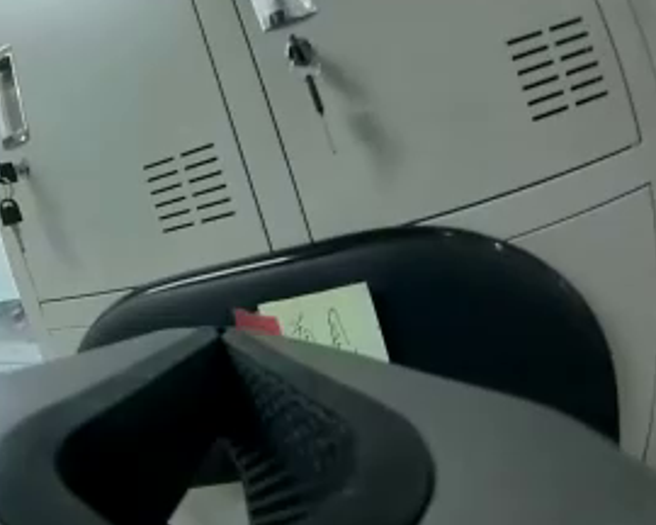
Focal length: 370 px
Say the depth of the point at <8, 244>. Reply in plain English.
29.2 cm, roughly.
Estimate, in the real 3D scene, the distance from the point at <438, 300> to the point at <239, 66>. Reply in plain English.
Estimated: 20.6 cm.
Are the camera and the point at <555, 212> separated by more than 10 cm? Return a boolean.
true
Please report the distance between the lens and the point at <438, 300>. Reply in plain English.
Approximately 23.5 cm.
